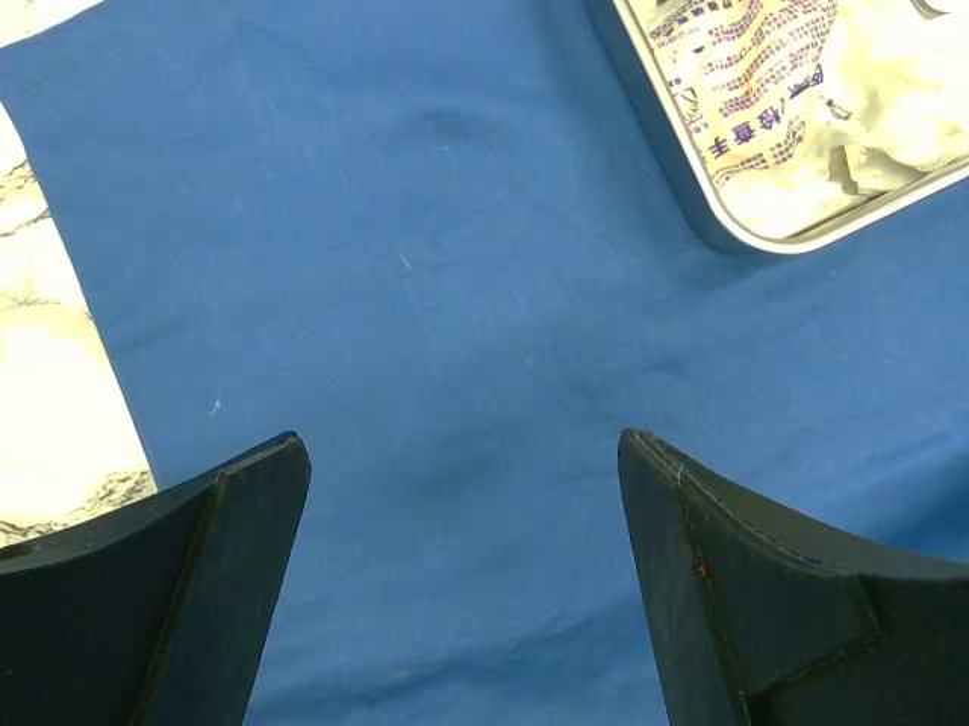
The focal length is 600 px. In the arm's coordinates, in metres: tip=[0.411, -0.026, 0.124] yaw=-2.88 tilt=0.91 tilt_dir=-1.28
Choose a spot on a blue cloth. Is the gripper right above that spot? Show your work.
Blue cloth: at (382, 227)
Where the gripper would land: (480, 424)
Offset right in the image ≈ -0.041 m
Offset up in the image ≈ 0.083 m
Image right, in the arm's axes = (cos(yaw), sin(yaw)) = (cos(-2.88), sin(-2.88)) = (-0.966, -0.259)
Image up, in the arm's axes = (-sin(yaw), cos(yaw)) = (0.259, -0.966)
Move = offset right · image right + offset up · image up = -0.041 · (-0.966, -0.259) + 0.083 · (0.259, -0.966) = (0.061, -0.070) m
Goal = tip + move = (0.411, -0.026) + (0.061, -0.070) = (0.472, -0.096) m
Length of the move = √(0.061² + (-0.070)²) = 0.093 m
Lined up (within 0.02 m)? 0.093 ≥ 0.02, so no
